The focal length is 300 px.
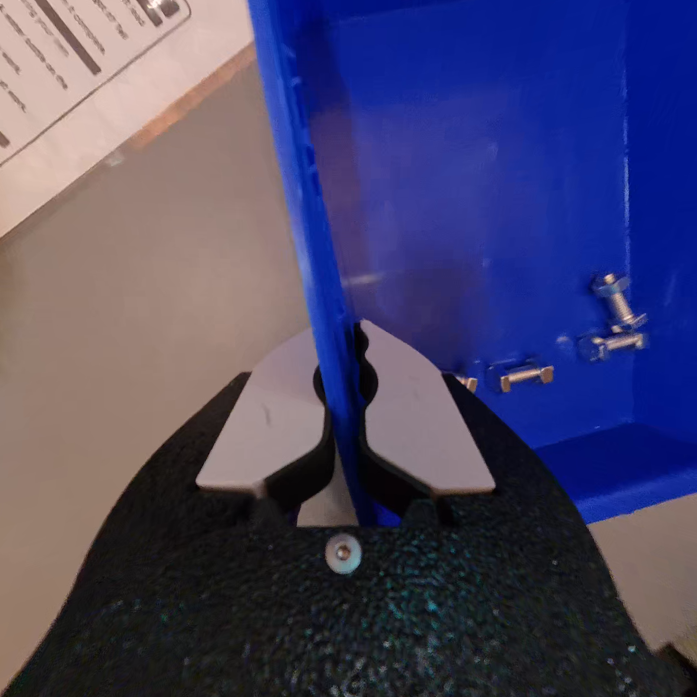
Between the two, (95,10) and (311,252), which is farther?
(95,10)

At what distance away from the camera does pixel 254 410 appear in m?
0.080

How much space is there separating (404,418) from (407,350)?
31mm

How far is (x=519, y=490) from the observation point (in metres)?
0.063

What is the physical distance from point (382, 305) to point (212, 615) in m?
0.154

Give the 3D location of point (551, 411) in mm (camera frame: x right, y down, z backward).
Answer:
(136, 42, -203)

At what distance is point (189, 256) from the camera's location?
16.3 centimetres

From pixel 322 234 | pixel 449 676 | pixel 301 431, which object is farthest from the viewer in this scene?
pixel 322 234

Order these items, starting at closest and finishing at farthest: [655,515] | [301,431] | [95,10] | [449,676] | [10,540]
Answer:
[449,676]
[301,431]
[95,10]
[10,540]
[655,515]

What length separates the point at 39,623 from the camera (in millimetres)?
191

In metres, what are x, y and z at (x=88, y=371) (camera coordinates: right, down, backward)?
(-0.147, 0.013, -0.167)

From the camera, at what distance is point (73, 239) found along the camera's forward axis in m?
0.154

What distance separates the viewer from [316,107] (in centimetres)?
15.1

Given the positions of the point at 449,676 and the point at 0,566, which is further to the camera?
the point at 0,566

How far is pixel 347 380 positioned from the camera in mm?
103

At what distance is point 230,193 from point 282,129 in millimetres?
100

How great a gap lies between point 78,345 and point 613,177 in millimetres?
320

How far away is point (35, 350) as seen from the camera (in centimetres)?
16.2

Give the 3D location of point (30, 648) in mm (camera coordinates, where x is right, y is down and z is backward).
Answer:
(-206, 194, -193)

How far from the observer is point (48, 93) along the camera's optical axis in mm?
141

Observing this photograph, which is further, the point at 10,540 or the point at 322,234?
the point at 10,540

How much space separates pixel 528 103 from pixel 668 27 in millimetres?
64

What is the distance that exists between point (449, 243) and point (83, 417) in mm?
234
